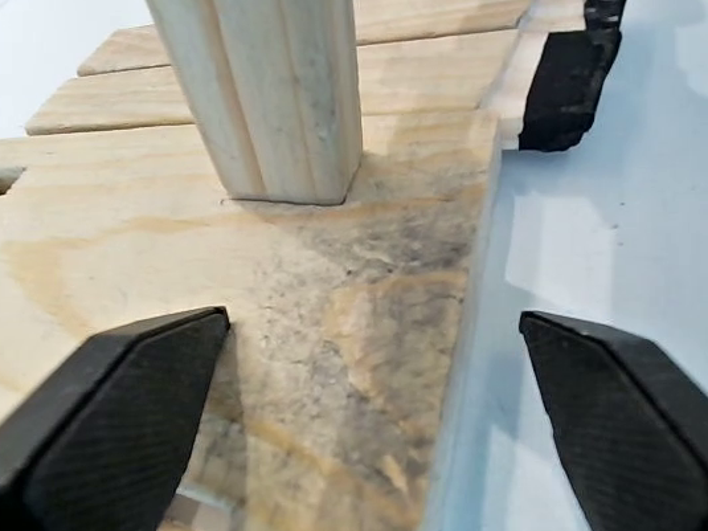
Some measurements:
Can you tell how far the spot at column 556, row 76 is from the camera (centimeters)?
I'd estimate 12.9 cm.
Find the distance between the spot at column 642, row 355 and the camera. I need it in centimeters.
It's about 6.2 cm away.
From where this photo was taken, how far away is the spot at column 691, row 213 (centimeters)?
Depth: 11.7 cm.
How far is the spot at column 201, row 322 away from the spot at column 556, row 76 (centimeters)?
Close to 12.7 cm.
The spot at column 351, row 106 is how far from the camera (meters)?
It's roughly 0.106 m from the lens.
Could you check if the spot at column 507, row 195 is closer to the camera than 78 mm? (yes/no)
No.
